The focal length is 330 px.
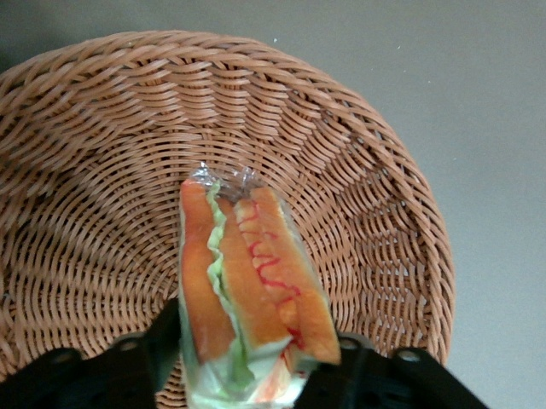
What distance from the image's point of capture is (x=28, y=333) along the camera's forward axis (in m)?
0.190

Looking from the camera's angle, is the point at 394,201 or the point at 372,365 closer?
the point at 372,365

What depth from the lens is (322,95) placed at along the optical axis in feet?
0.544

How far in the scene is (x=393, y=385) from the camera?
3.98 inches

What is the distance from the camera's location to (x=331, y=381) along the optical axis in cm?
9.0

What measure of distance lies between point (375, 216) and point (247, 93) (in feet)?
0.343

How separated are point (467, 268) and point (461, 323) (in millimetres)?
44

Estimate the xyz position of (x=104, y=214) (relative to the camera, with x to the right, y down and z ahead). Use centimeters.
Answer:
(-10.0, 0.3, 19.3)

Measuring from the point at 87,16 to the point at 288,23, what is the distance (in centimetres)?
12.2

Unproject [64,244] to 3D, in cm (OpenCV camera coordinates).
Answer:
(-12.2, 2.0, 19.0)

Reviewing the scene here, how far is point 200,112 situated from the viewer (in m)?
0.190

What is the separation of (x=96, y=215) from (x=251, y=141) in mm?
100

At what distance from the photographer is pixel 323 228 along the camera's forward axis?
21.4 centimetres

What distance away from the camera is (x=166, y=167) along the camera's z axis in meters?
0.196

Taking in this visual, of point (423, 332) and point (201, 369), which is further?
point (423, 332)

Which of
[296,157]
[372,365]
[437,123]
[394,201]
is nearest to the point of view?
[372,365]

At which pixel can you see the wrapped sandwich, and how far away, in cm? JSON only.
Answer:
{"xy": [252, 290], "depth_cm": 12.9}

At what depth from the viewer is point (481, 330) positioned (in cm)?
26.4
